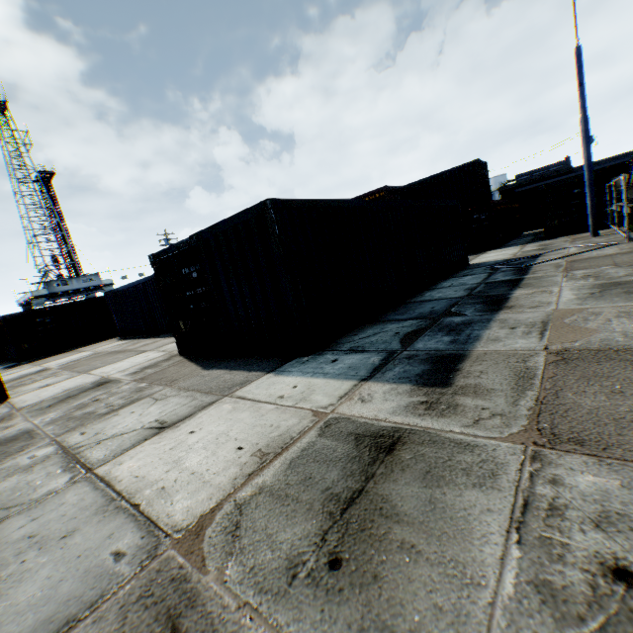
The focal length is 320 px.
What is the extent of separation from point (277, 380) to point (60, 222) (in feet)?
204

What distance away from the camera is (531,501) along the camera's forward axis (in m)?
1.93

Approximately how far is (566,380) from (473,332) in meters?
2.11

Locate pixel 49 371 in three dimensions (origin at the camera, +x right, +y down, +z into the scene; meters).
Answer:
(-10.59, 2.18, 12.57)

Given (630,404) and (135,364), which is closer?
(630,404)

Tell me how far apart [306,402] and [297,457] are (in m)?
1.17

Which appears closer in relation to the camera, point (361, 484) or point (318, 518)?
point (318, 518)

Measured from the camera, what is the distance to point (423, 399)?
3.47m

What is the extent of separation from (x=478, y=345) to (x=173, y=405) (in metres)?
4.86

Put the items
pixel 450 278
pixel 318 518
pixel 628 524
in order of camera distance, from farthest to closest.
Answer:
pixel 450 278 > pixel 318 518 > pixel 628 524

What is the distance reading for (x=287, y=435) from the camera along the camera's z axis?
338 centimetres

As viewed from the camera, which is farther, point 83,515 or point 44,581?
point 83,515

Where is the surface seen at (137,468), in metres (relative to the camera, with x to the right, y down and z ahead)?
(-1.94, 1.65, 3.44)

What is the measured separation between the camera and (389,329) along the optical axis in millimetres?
6684

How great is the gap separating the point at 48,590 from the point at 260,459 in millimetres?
1629

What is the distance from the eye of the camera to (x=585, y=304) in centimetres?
535

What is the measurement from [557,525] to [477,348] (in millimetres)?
3028

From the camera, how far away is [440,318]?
21.6 ft

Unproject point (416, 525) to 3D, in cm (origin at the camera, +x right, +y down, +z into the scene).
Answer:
(62, 129, 195)

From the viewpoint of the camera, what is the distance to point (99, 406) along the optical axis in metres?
6.15

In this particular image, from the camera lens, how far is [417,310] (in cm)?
791

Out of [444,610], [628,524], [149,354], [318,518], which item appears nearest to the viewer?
[444,610]

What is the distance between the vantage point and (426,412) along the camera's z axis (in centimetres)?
318
